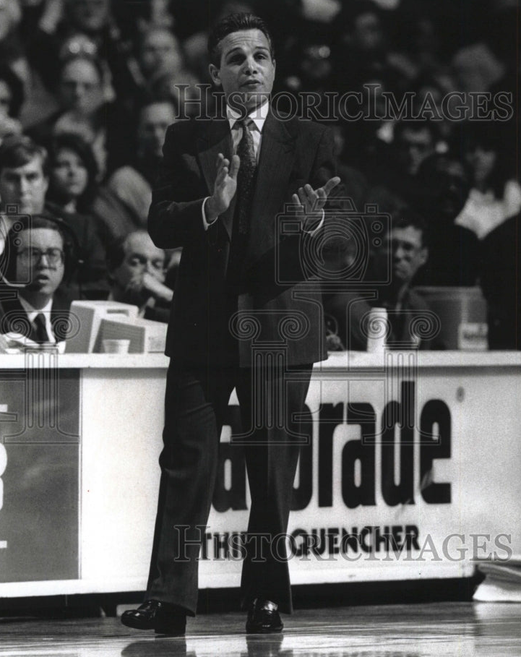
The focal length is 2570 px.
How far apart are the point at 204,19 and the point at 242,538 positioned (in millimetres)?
2525

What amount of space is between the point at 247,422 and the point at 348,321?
1.77 metres

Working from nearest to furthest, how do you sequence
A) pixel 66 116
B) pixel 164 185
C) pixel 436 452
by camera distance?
pixel 164 185
pixel 436 452
pixel 66 116

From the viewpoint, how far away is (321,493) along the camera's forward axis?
28.7 ft

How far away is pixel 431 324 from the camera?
30.6 ft

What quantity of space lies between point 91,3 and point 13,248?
226 centimetres

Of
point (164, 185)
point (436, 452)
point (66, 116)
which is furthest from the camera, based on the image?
point (66, 116)

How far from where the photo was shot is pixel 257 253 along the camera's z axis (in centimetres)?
716

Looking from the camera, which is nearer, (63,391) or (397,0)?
(63,391)

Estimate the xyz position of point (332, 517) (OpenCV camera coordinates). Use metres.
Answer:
(0.25, 0.64, 8.77)

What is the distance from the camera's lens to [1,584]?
8.12 m

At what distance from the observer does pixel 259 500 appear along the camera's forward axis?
733 centimetres

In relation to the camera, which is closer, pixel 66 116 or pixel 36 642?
pixel 36 642

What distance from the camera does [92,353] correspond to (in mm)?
8406

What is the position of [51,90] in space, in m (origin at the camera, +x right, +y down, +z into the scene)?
(-0.88, -1.00, 10.79)

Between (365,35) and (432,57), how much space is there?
0.33 m

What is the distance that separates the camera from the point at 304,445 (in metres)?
8.69

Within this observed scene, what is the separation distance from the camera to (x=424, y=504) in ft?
29.2

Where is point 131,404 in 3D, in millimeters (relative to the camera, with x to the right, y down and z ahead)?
(-426, 251, 8492)

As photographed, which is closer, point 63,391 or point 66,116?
point 63,391

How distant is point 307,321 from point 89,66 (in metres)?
3.69

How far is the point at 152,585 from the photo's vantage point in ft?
23.5

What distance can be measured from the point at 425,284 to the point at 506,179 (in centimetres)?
108
